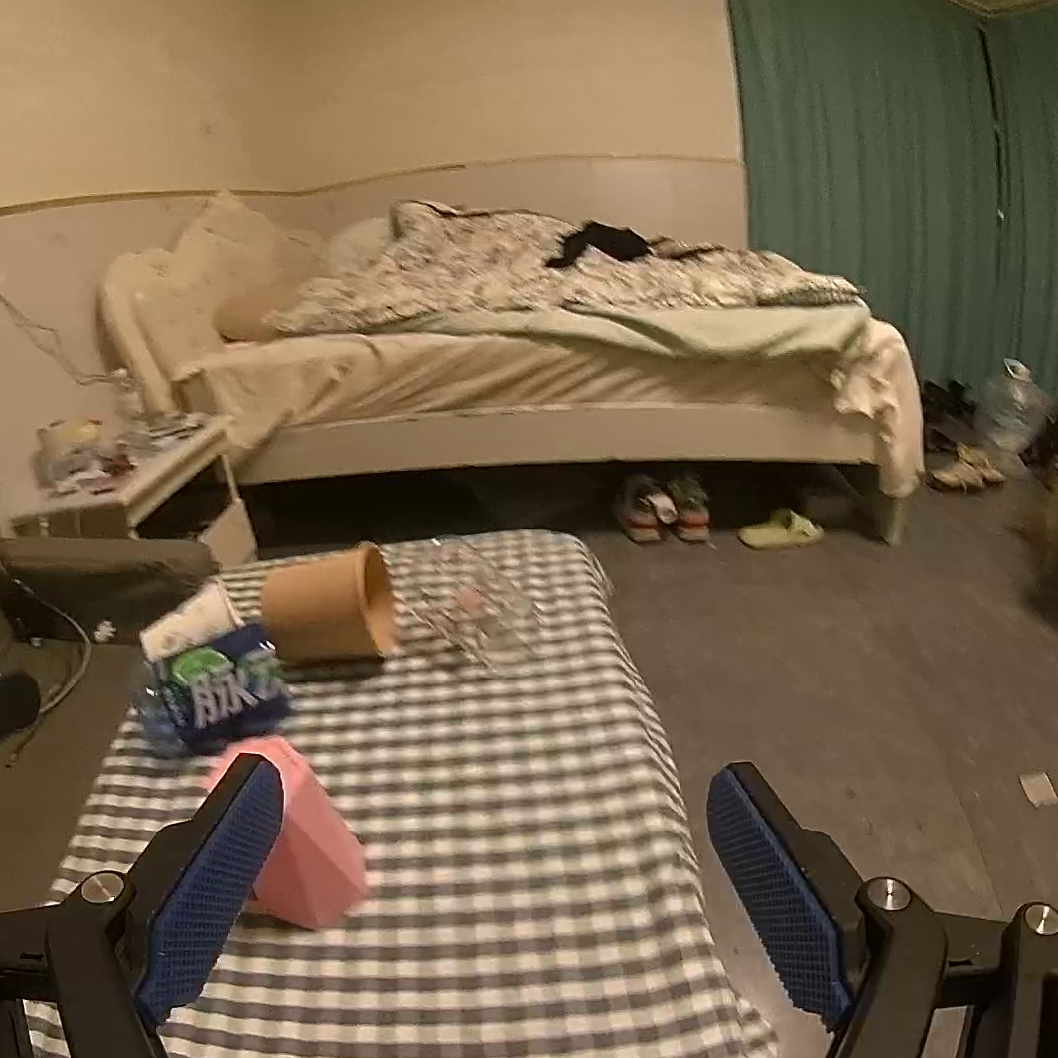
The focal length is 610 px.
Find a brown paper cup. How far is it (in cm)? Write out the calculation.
Pixel: (324, 609)
Edge pixels: (324, 557), (331, 660)
Size in pixels = sqrt((331 - 324)^2 + (660 - 557)^2) = 103 px
Real size: about 7.9 cm
Depth = focal length * real size / size in pixels = 610 * 7.9 / 103 = 46.8 cm
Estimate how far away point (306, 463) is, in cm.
153.6
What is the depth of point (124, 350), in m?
1.307
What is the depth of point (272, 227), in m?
2.060
